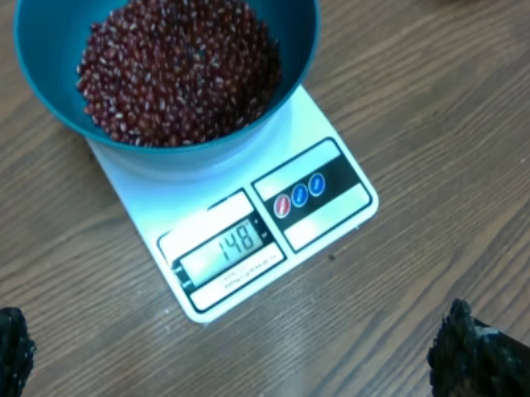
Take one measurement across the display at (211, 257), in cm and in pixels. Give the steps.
Real size: about 5.2 cm
Edge pixels: (187, 273), (255, 231)
Apparent size = sqrt((255 - 187)^2 + (273 - 231)^2) = 80 px
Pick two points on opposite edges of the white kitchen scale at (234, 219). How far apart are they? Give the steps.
Real size: about 15.1 cm
Edge pixels: (142, 235), (331, 128)
Apparent size = sqrt((331 - 142)^2 + (235 - 128)^2) = 217 px
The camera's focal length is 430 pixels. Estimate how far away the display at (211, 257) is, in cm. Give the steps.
Depth = focal length * real size / apparent size = 430 * 5.2 / 80 = 27.9 cm
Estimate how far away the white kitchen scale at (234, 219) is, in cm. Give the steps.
Depth = focal length * real size / apparent size = 430 * 15.1 / 217 = 29.9 cm
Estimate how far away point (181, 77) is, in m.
0.277
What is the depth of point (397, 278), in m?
0.296
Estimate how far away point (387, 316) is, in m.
0.288
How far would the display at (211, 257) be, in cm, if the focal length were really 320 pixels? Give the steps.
Depth = focal length * real size / apparent size = 320 * 5.2 / 80 = 20.8 cm
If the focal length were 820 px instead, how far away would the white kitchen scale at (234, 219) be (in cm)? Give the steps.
Depth = focal length * real size / apparent size = 820 * 15.1 / 217 = 57.1 cm
